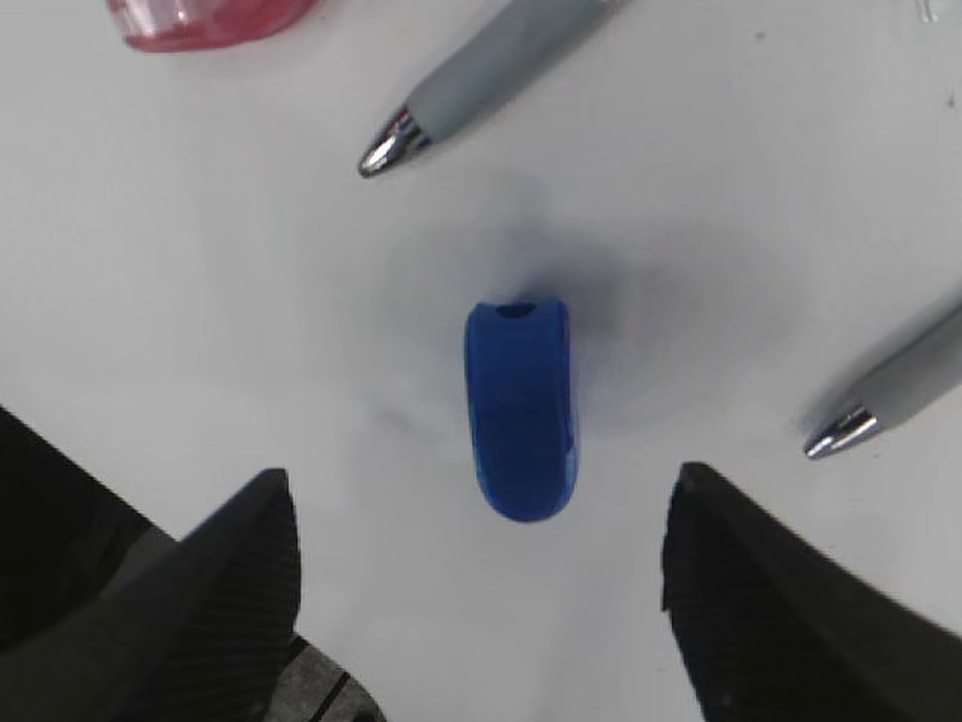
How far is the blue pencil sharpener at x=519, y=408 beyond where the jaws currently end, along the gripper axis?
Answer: For the fingertips to be even with the blue pencil sharpener at x=519, y=408, the arm must advance 16 millimetres.
